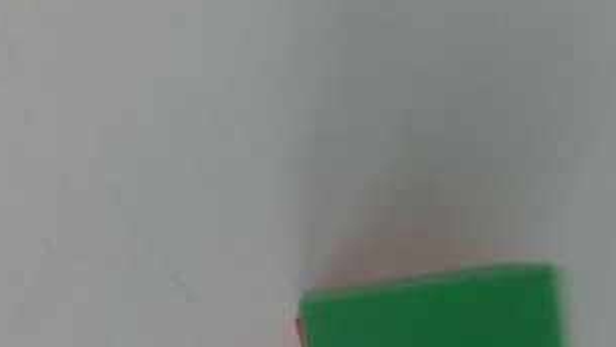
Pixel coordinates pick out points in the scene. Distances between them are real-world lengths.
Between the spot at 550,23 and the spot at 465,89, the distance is three centimetres.
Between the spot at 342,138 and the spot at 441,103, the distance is three centimetres.
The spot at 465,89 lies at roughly twenty-seven centimetres from the camera.
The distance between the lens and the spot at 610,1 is twenty-seven centimetres.
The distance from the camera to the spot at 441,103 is twenty-seven centimetres.
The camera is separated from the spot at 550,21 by twenty-seven centimetres.
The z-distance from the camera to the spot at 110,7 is twenty-eight centimetres.
